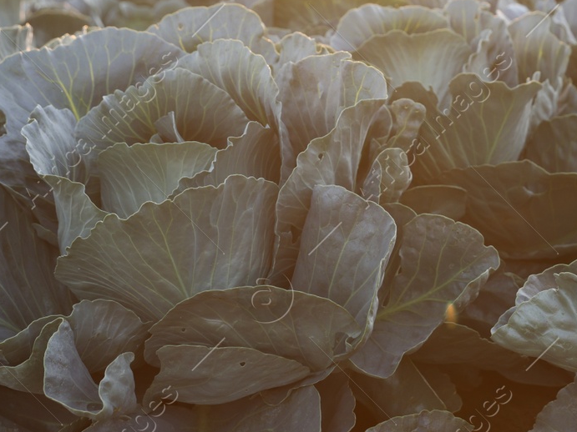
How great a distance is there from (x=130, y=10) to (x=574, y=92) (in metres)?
1.69

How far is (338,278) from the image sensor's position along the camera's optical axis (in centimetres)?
168

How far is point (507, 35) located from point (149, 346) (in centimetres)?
109

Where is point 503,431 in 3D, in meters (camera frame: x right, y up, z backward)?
(0.51, -0.51, -2.02)

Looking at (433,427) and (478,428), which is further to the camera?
(478,428)

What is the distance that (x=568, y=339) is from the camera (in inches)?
56.1

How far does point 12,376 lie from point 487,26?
4.28 ft

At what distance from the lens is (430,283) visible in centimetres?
174

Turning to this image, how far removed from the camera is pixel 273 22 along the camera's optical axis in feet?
9.21

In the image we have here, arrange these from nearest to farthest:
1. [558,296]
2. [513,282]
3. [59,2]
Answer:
1. [558,296]
2. [513,282]
3. [59,2]

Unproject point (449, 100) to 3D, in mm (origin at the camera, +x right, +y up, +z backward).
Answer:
(386, 277, -2019)

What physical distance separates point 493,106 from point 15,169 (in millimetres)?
1041

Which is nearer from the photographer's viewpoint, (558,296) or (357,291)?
(558,296)

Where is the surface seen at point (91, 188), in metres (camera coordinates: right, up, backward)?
(-0.41, 0.06, -1.90)

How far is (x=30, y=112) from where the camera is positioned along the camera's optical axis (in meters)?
1.91

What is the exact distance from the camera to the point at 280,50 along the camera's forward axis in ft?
6.80

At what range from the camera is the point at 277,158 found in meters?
1.92

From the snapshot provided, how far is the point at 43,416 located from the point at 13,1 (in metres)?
1.84

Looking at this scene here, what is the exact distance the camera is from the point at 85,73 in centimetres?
200

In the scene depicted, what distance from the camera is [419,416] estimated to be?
5.48 ft

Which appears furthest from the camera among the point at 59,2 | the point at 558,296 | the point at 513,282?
the point at 59,2

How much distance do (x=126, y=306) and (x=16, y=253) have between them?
0.31m

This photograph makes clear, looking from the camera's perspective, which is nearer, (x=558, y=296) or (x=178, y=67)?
(x=558, y=296)
